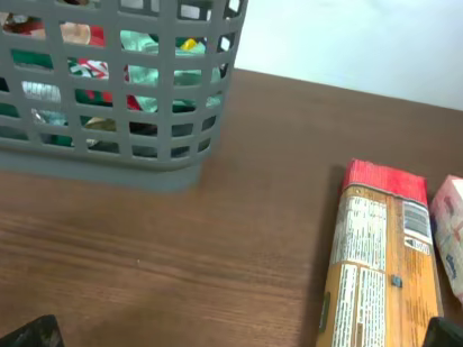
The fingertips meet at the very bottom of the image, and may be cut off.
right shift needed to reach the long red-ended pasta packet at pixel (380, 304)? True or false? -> True
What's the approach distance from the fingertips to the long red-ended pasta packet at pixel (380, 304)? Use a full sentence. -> Looking down the gripper's axis, the fingertips are behind the long red-ended pasta packet at pixel (380, 304) by 12.5 centimetres.
